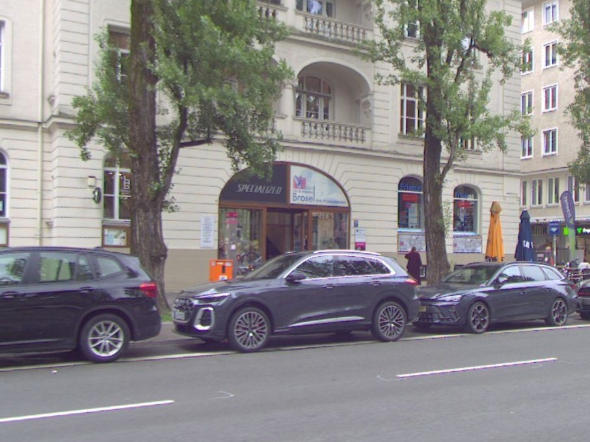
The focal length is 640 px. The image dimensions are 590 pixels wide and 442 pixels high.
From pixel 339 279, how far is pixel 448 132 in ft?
32.6

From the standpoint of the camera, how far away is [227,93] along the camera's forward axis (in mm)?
14111

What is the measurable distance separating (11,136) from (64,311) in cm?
1412

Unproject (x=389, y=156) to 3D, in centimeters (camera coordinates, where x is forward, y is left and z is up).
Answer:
(2691, -399, 257)

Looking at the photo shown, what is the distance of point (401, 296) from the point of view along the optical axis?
12.2 m

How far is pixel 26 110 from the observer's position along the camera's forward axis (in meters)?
21.4

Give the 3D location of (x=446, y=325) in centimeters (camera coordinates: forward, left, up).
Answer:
(1348, -321, -213)

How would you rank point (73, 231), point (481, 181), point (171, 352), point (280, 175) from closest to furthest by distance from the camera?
1. point (171, 352)
2. point (73, 231)
3. point (280, 175)
4. point (481, 181)

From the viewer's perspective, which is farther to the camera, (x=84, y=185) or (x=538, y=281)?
(x=84, y=185)

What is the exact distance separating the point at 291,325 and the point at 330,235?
626 inches

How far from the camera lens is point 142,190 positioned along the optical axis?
15397 mm

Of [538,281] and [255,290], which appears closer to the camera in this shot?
[255,290]

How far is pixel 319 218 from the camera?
2672 centimetres

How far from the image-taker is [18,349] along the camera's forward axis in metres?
9.97

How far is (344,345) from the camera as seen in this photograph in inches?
410

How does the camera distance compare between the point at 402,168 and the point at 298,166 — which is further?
the point at 402,168

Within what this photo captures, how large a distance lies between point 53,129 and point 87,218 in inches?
114

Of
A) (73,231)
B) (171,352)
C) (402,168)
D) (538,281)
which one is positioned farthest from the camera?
(402,168)

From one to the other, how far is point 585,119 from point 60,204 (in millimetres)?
18956

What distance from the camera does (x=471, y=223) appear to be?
31714 millimetres

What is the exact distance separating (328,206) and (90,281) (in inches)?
651

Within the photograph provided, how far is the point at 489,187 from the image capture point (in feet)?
104

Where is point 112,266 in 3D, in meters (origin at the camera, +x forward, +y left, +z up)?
(9.67, 2.74, -0.66)
